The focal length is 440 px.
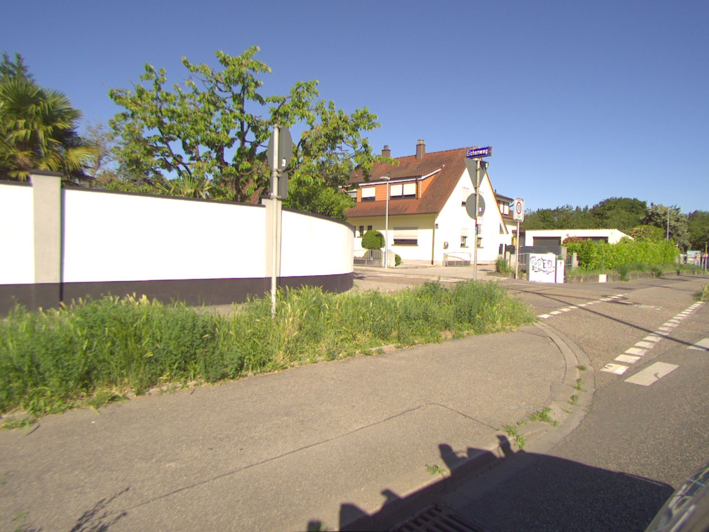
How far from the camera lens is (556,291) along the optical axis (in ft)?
47.4

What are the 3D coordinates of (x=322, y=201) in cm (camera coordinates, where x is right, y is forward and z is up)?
(-76, 1063, 150)

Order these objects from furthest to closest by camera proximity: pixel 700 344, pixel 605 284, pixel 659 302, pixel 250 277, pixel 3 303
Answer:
pixel 605 284 → pixel 659 302 → pixel 250 277 → pixel 700 344 → pixel 3 303

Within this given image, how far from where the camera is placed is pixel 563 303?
11.5 m

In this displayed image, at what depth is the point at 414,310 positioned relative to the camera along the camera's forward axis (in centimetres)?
681

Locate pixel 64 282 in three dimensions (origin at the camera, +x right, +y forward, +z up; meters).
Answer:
(-4.58, 6.87, -0.25)

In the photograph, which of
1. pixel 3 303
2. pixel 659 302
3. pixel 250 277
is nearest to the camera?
pixel 3 303

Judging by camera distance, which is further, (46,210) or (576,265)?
(576,265)

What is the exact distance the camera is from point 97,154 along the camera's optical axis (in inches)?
426

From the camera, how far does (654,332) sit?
8338 mm

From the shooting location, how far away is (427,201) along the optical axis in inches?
1060

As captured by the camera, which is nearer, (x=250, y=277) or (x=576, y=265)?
(x=250, y=277)

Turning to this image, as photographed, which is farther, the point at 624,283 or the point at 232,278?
the point at 624,283

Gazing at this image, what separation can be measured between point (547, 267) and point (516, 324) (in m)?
12.5

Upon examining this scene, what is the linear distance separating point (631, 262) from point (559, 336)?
24728mm

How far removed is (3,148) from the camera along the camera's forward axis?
31.9 ft

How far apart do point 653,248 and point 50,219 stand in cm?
3858

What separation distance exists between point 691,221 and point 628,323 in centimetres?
8572

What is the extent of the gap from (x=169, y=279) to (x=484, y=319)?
5.71 meters

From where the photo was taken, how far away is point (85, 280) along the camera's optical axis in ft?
23.3

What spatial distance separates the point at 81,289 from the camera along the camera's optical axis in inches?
278

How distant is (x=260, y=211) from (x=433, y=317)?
4.27m

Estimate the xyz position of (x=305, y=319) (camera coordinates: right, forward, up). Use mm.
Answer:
(-669, 5959, -701)
